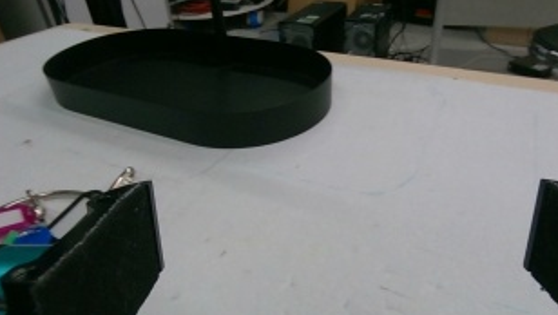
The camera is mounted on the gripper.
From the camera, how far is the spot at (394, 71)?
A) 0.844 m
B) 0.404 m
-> B)
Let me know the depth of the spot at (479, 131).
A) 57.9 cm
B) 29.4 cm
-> B)
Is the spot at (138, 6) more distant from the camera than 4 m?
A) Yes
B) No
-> B)
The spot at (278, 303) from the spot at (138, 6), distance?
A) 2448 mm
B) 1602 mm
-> A)
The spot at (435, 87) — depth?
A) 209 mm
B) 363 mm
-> B)
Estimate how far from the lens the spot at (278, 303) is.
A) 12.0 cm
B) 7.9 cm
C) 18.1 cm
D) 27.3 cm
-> C)
